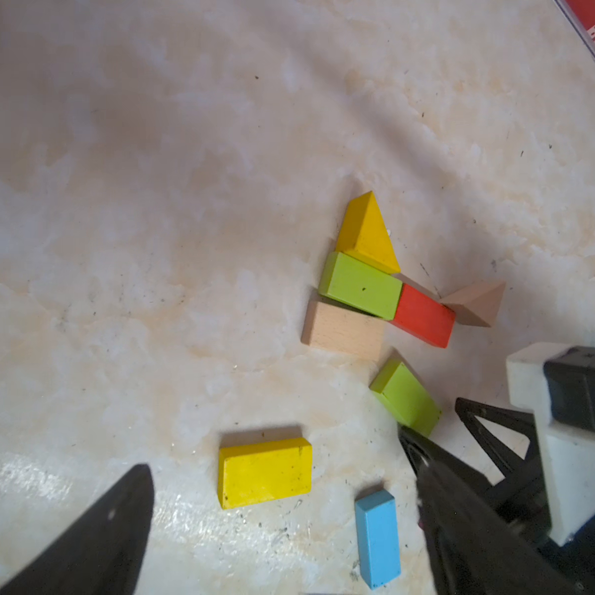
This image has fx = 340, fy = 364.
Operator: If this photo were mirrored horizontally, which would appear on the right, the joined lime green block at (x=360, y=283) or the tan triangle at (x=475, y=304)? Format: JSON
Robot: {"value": "the joined lime green block"}
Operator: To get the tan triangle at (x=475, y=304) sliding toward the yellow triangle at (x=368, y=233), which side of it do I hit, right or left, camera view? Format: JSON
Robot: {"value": "right"}
